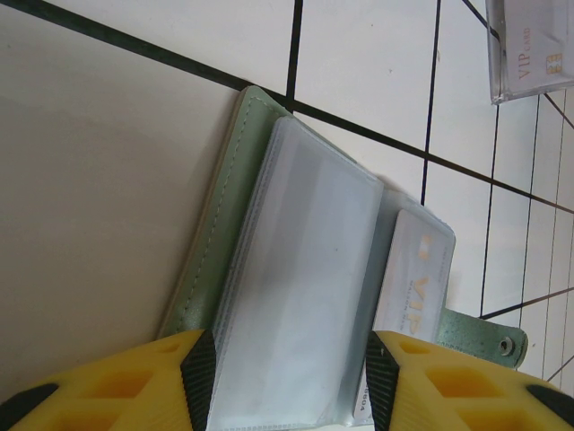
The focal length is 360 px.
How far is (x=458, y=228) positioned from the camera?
22.3cm

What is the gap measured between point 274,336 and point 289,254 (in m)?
0.03

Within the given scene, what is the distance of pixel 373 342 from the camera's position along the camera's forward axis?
0.09 meters

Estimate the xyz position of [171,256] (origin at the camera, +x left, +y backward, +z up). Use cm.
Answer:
(3.2, -9.9, -1.1)

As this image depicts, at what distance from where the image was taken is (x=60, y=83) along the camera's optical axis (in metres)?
0.08

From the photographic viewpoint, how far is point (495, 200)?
0.26 meters

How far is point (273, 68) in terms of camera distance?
0.390ft

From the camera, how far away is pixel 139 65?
0.296 feet

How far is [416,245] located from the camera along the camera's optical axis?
15.8cm

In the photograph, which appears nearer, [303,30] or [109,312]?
[109,312]

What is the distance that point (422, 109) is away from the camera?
18.5 centimetres

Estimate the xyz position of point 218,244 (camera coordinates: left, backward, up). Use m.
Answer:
(0.019, -0.103, -0.008)

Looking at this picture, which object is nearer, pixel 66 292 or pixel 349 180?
pixel 66 292

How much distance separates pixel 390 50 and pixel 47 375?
174mm

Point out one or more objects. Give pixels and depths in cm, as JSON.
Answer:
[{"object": "card holder", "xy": [296, 296], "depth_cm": 11.8}, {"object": "pale card", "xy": [414, 278], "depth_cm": 15.9}]

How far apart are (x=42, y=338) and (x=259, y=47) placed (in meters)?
0.10

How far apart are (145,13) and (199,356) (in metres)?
0.09

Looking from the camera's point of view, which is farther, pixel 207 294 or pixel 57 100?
pixel 207 294
